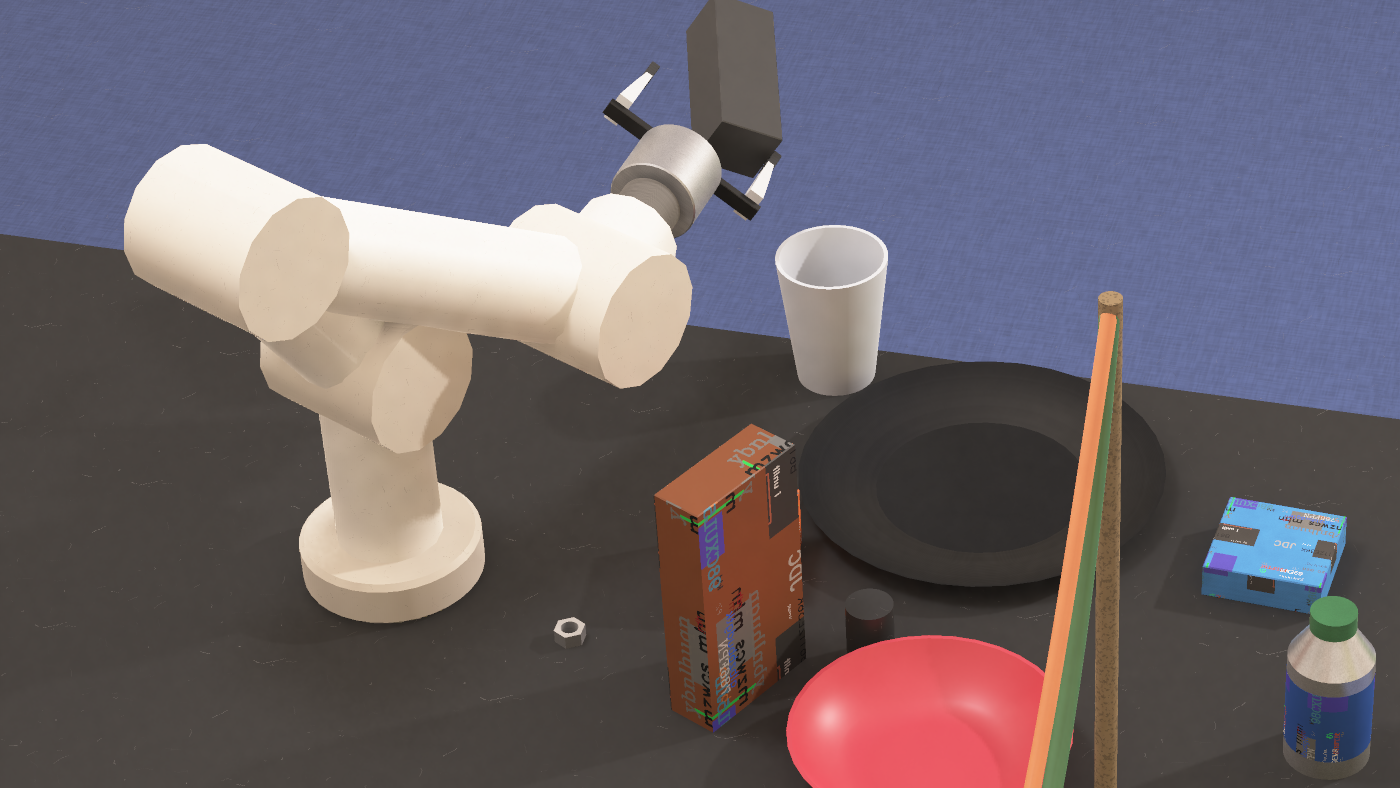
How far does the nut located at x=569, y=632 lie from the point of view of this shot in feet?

~8 feet

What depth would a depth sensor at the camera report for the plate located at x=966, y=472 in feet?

~9 feet

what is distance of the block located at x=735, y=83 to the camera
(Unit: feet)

~9 feet

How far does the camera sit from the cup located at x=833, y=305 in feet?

~9 feet

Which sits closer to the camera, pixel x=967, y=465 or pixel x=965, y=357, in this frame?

Pixel x=967, y=465

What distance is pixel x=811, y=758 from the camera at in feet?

~8 feet

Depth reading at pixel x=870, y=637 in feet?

~8 feet

